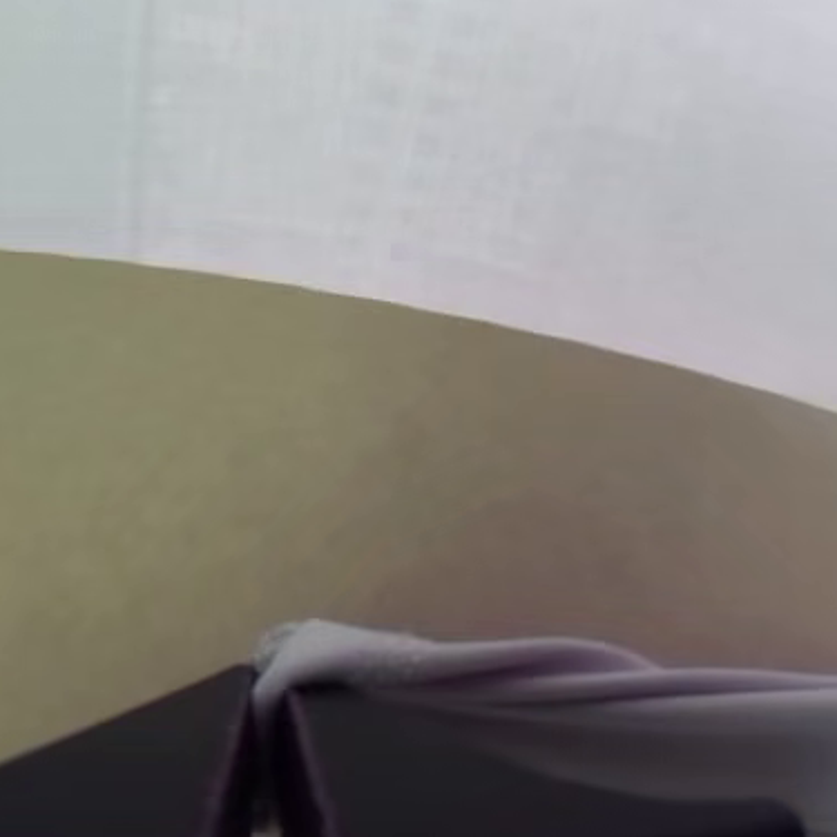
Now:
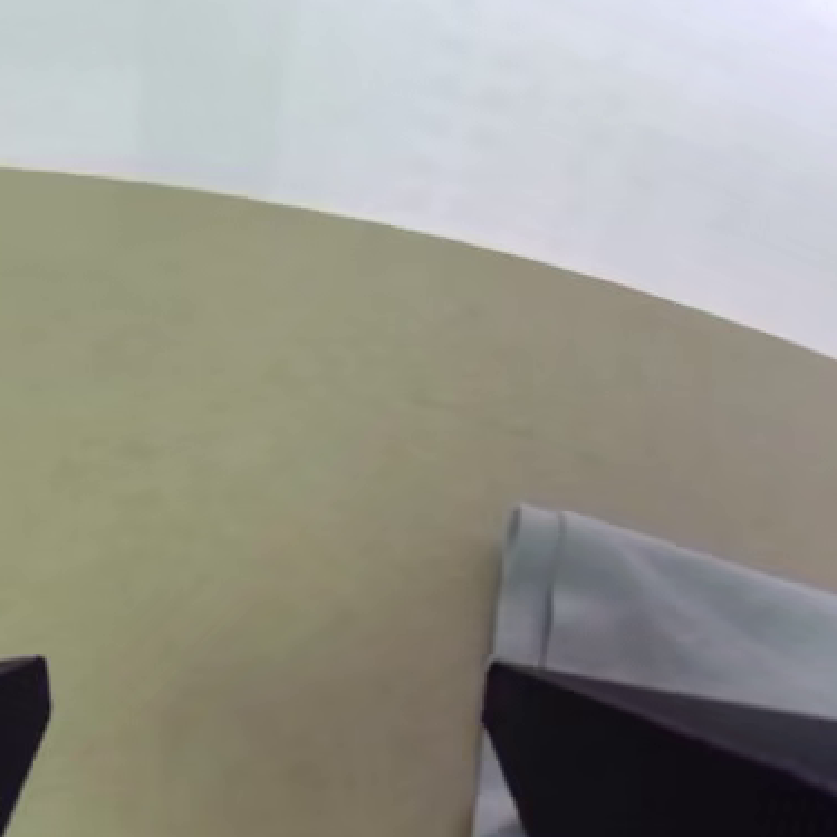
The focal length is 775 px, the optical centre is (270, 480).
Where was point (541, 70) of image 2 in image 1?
[528, 17]
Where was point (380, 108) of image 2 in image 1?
[268, 90]
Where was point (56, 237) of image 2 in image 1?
out of view
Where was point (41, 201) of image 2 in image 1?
out of view
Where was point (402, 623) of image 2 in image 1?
out of view
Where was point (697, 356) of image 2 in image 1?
[776, 470]
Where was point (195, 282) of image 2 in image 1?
out of view
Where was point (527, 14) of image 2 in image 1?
out of view
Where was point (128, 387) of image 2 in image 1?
out of view
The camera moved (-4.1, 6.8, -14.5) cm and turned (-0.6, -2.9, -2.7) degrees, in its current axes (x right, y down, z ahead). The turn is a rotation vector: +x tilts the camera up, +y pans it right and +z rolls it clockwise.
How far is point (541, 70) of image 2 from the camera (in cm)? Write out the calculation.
In image 1: (528, 17)
Lens distortion: too large to triangulate
Depth ≈ 34.1 cm
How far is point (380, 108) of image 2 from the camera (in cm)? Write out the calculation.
In image 1: (268, 90)
Lens distortion: too large to triangulate
Depth ≈ 37.2 cm
